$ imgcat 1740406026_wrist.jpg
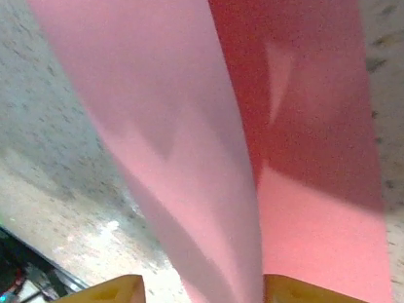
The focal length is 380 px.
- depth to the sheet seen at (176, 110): 118 mm
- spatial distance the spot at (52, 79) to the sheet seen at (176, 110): 70 mm
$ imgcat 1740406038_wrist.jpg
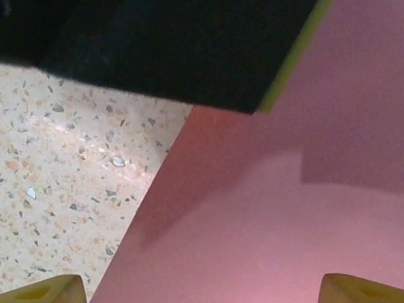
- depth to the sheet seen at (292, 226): 139 mm
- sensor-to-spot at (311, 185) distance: 134 mm
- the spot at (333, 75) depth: 124 mm
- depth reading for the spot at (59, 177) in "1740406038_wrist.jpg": 150 mm
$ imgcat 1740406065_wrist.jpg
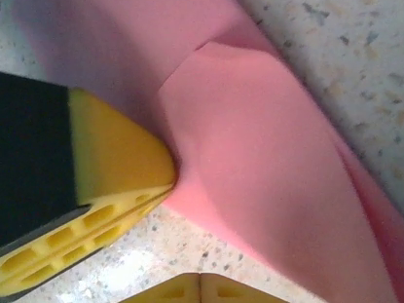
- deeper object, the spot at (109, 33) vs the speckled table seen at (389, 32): the spot at (109, 33)
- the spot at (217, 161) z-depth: 112 mm
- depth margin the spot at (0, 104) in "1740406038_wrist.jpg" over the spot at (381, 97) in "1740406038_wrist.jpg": 24 mm
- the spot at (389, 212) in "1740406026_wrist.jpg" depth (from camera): 94 mm
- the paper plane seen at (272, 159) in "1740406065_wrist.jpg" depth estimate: 100 mm
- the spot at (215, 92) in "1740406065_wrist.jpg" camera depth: 106 mm
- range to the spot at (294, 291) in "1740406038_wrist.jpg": 146 mm
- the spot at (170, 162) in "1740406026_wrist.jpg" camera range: 136 mm
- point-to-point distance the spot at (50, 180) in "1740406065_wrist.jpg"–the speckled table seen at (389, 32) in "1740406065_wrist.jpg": 81 mm
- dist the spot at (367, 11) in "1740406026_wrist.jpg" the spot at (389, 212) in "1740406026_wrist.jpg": 50 mm
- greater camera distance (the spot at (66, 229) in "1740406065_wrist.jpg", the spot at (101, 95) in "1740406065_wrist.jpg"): the spot at (101, 95) in "1740406065_wrist.jpg"
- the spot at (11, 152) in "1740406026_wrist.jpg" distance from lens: 245 mm
